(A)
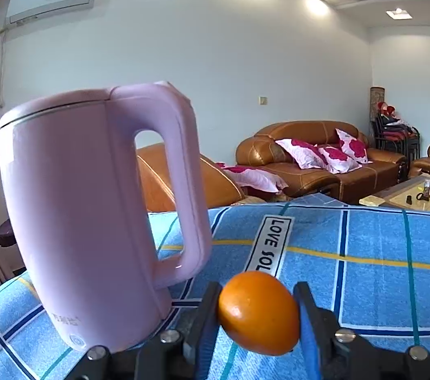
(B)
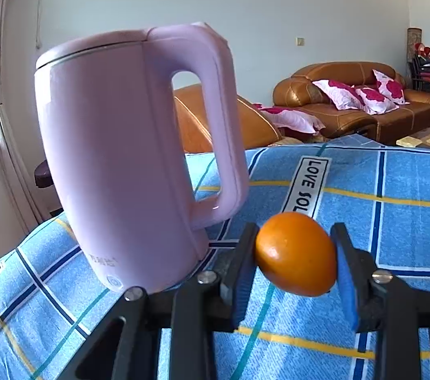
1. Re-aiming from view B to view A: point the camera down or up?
up
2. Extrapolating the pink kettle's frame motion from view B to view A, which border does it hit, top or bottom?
bottom
